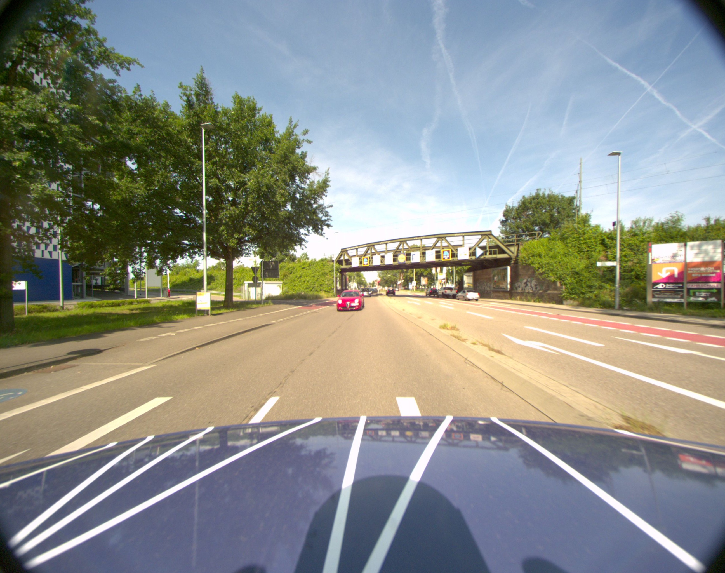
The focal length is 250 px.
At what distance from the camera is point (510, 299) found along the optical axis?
96.2ft

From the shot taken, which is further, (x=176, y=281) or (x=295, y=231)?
(x=176, y=281)

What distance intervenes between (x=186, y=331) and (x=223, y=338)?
8.21ft

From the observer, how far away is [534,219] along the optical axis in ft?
129

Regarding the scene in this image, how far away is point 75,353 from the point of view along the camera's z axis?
6.61 metres

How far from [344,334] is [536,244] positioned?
26844mm

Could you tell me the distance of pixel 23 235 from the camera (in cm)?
1103

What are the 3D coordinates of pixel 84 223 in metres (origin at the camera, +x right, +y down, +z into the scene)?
(-13.35, -3.14, 12.19)

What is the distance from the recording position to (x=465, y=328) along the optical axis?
9.68 metres

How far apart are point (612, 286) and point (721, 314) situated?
6.20 meters

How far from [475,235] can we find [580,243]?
10623 millimetres

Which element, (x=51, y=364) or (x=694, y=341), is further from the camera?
(x=694, y=341)

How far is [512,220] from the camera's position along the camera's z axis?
42861 mm

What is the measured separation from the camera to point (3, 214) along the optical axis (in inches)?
346

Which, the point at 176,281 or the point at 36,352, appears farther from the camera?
the point at 176,281

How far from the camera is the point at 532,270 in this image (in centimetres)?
2553

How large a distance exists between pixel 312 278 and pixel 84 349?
34628 millimetres

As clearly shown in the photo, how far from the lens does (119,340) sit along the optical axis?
8.08 metres

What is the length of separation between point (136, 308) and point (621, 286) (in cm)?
3744

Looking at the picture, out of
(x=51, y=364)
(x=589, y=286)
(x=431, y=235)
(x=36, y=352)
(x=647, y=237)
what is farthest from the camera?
(x=431, y=235)

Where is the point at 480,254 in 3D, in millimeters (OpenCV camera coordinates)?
(14287, -4308, 31340)

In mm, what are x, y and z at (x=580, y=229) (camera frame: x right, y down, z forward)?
(21493, -5967, 25266)

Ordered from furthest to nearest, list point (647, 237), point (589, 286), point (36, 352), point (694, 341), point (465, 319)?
point (647, 237) > point (589, 286) > point (465, 319) > point (694, 341) > point (36, 352)
